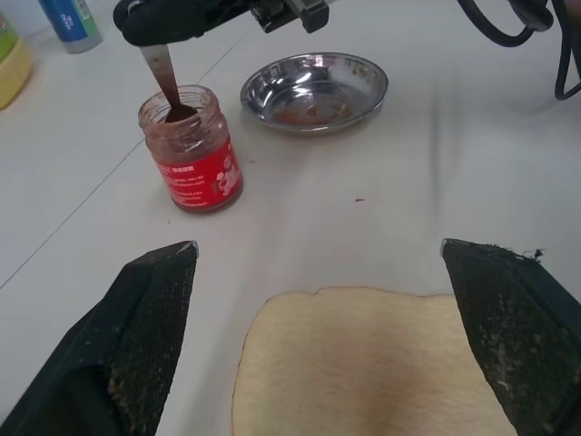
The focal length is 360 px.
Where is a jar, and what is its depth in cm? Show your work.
Position in the image: (191, 149)
Opposite edges: (155, 162), (230, 137)
Size in the image = √((230 - 155)² + (162 - 137)²) = 79 px
Real size ≈ 5.2 cm
Distance from the camera = focal length · real size / size in the image = 360 · 5.2 / 79 = 23.7 cm
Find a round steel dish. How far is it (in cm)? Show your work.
Position in the image: (313, 91)
Opposite edges: (241, 92), (386, 92)
Size in the image = 386 - 241 = 145 px
Real size ≈ 13.8 cm
Distance from the camera = focal length · real size / size in the image = 360 · 13.8 / 145 = 34.3 cm
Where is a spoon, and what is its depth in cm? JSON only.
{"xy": [156, 54], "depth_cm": 20.1}
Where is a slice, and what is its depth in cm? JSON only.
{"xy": [339, 361], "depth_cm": 18.3}
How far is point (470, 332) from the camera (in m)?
0.087
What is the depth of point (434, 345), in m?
0.184
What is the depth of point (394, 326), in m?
0.193
